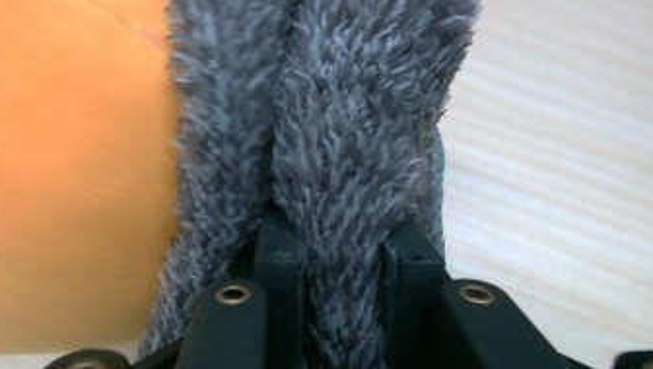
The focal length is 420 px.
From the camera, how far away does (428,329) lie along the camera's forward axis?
2.95 inches

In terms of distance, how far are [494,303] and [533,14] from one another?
24.4cm

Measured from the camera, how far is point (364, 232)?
7.8 cm

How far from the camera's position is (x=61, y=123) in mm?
100

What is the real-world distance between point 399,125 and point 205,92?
3.7cm

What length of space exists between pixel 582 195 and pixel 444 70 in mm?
156

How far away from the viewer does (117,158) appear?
88 millimetres

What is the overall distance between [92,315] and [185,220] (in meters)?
0.037

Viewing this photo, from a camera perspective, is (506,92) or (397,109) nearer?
(397,109)

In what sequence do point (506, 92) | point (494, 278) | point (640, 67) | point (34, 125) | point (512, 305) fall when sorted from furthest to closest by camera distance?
point (640, 67), point (506, 92), point (494, 278), point (34, 125), point (512, 305)

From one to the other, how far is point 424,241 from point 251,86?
1.71 inches

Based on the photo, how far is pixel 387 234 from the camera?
0.081 meters

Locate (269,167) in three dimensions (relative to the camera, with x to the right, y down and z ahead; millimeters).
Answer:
(-12, -3, 84)

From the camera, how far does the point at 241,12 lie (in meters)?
0.078

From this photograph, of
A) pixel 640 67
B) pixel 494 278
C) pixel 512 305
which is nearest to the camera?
pixel 512 305

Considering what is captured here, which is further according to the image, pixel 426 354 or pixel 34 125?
pixel 34 125

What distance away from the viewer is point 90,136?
0.095 m

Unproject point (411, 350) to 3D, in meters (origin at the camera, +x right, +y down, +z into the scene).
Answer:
(0.015, 0.030, 0.076)

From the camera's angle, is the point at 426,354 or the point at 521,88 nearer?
the point at 426,354

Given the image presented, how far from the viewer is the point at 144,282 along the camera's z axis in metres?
0.098

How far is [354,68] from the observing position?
3.04 inches

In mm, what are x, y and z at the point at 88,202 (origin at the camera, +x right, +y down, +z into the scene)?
(-51, 4, 87)

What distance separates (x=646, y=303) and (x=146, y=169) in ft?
0.661
